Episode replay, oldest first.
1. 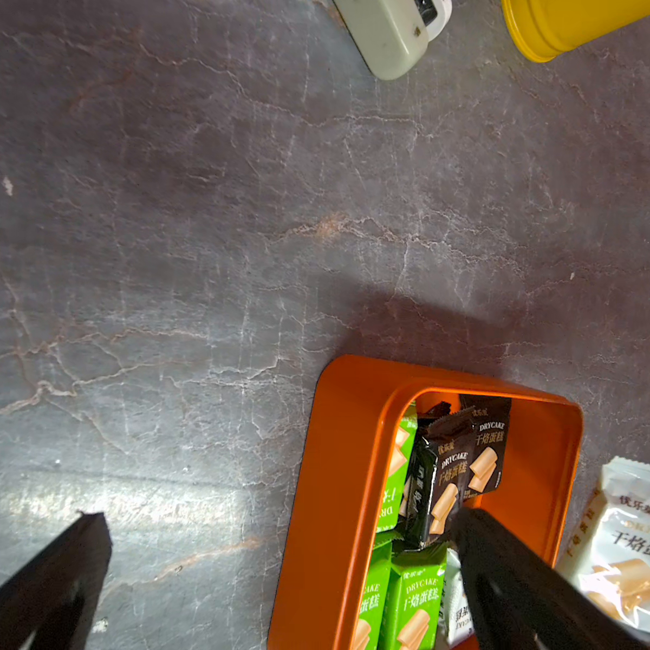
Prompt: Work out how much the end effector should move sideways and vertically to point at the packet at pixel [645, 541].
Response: Right 180 millimeters, then down 84 millimeters

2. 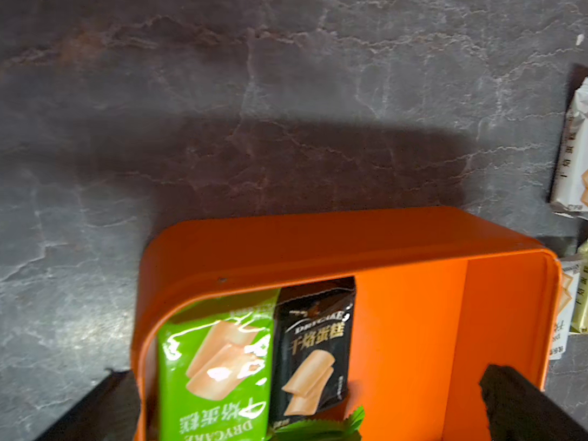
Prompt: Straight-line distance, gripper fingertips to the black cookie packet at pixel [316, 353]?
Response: 83 millimeters

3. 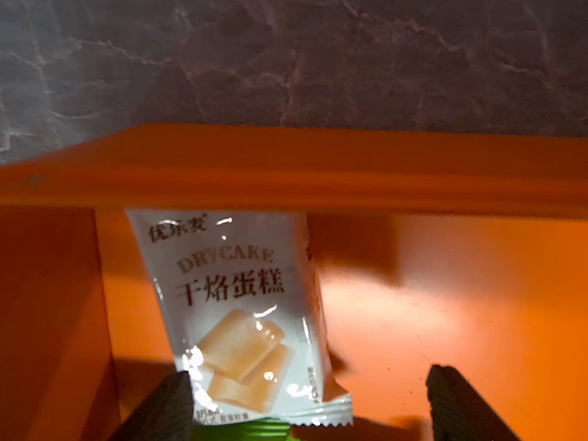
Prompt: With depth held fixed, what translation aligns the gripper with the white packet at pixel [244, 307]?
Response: Left 19 millimeters, then up 13 millimeters

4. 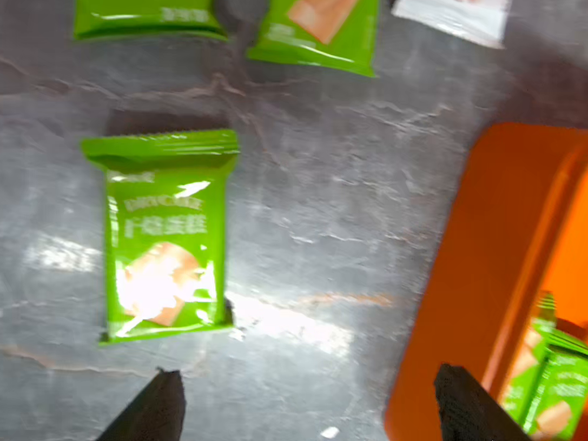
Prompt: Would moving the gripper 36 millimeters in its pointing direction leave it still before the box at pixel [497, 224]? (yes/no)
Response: Yes

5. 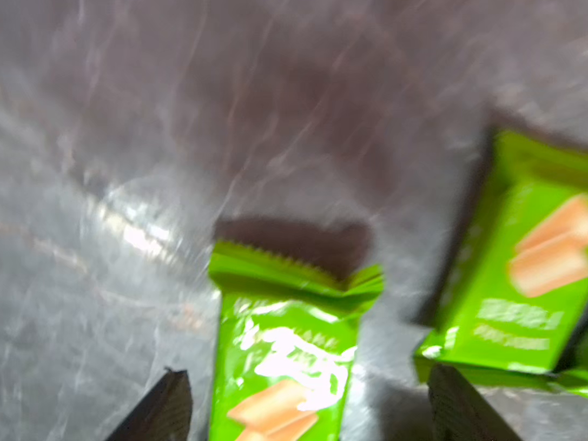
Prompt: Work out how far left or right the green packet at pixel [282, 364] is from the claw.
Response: Left 9 millimeters

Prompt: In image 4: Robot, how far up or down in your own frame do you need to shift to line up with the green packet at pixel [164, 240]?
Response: Up 3 millimeters

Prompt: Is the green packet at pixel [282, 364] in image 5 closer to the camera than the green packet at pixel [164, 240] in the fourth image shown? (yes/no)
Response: Yes

